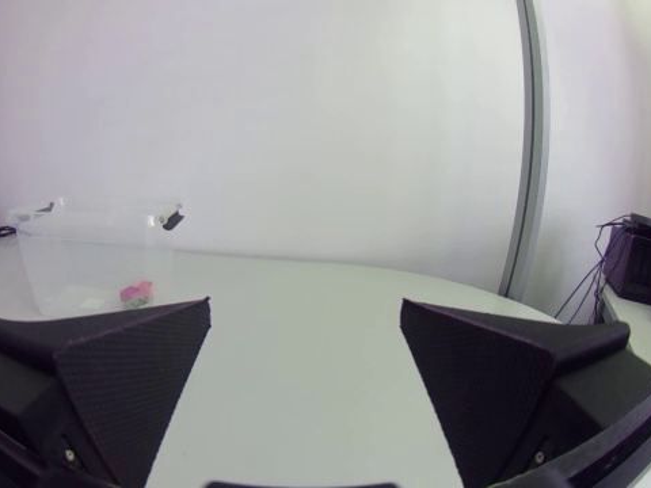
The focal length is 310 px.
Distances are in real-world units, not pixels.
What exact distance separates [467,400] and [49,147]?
113.0 cm

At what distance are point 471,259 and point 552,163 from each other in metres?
0.471

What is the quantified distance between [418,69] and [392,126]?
0.188 meters

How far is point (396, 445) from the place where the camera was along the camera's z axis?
254mm

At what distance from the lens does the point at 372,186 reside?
31.26 inches

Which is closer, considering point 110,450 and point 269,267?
point 110,450

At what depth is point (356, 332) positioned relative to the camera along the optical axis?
18.60 inches

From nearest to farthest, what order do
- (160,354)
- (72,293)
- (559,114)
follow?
(160,354), (72,293), (559,114)

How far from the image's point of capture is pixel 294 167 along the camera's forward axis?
76.1 cm

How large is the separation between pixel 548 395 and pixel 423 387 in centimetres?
35.3

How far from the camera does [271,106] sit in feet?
2.339

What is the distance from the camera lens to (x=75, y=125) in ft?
2.120

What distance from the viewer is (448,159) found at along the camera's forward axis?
79.4 cm

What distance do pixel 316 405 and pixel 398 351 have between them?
167mm

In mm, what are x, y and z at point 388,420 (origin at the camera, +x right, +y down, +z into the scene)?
(70, 191, 289)

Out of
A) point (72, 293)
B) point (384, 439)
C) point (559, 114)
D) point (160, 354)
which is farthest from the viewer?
point (559, 114)

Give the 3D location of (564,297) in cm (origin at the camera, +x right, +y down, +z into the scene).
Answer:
(100.7, 23.8, 99.6)

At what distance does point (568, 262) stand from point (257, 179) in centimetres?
119.2

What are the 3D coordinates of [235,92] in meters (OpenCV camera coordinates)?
(-0.226, -0.383, 0.692)

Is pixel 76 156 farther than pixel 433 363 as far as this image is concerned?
Yes

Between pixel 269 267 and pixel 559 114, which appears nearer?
pixel 269 267

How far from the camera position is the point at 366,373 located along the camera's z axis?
1.222 feet

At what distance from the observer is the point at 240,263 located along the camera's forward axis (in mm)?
728
